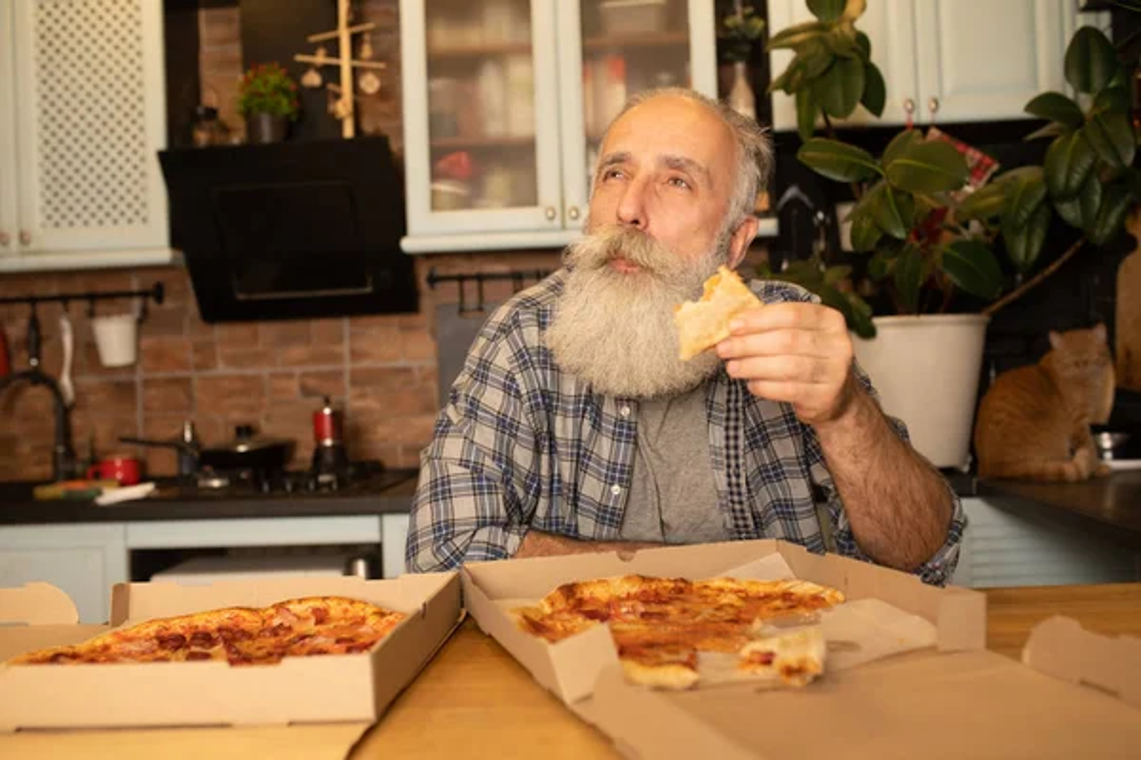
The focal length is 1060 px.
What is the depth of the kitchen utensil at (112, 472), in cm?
326.2
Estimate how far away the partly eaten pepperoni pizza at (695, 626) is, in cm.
97.4
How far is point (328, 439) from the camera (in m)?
3.145
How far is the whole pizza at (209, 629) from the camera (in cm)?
96.5
